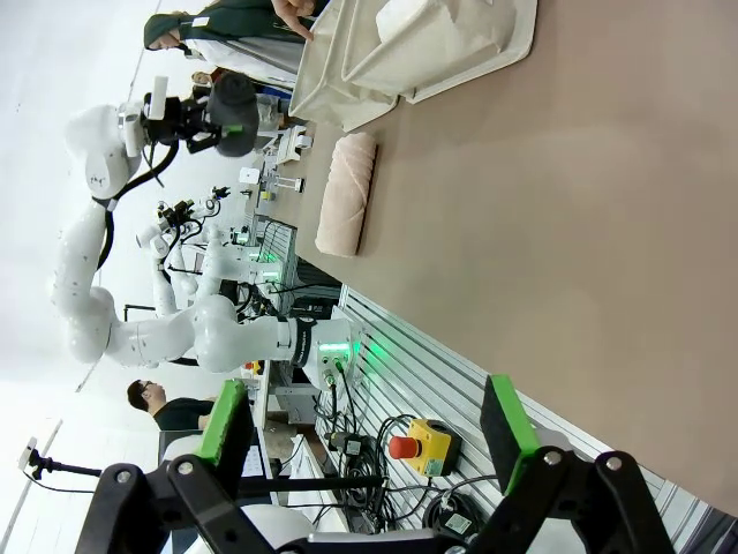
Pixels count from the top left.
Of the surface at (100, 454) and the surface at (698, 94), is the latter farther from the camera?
No.
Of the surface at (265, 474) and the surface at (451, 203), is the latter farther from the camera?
No.
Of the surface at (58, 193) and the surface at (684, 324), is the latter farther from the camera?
No.
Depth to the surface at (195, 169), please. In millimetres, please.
Roughly 4084 mm.
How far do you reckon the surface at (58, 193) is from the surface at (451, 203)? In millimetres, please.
Roughly 5306 mm.
